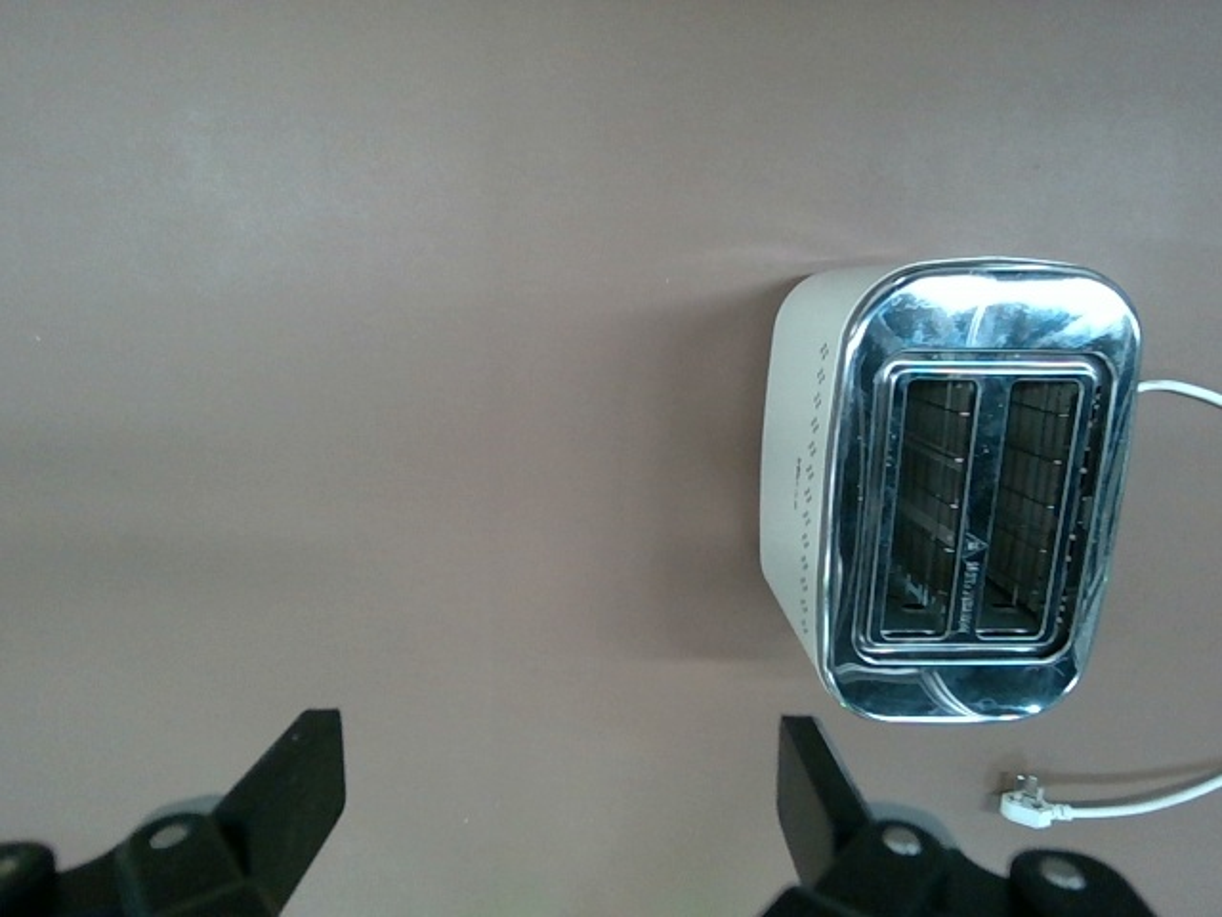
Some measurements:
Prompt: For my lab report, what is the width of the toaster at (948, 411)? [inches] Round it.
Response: 8

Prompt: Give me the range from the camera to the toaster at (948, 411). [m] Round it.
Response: 0.38

